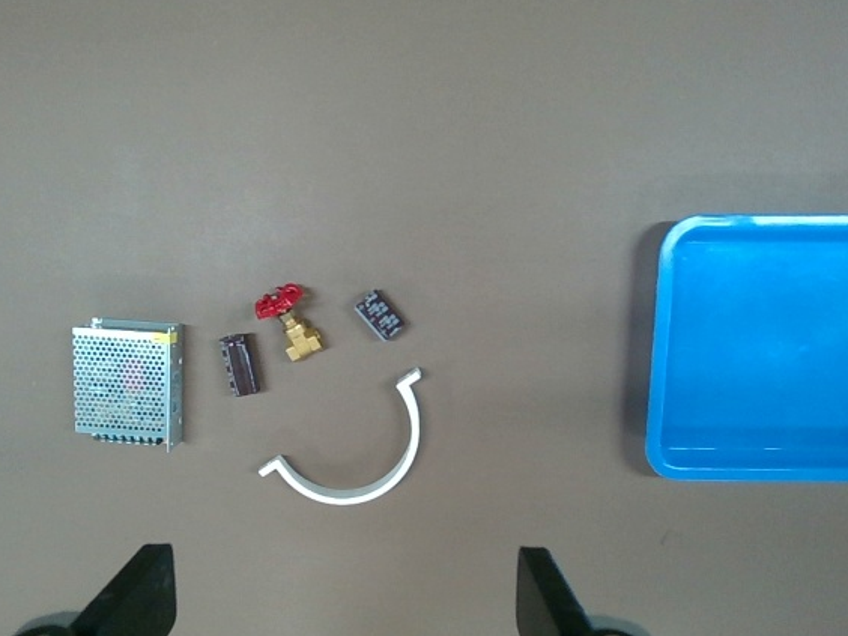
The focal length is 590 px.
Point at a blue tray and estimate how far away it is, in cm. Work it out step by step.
Pixel: (754, 400)
Edges: (752, 217), (752, 480)
Span in pixels = 480 − 217 = 263 px
Actual span ≈ 26.0 cm
Distance from the camera = focal length × actual span / span in pixels = 590 × 26.0 / 263 = 58.3 cm
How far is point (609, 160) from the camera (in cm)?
57.2
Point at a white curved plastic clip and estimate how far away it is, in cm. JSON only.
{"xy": [328, 495], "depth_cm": 62.3}
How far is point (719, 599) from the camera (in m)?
0.642
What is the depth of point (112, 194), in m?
0.596
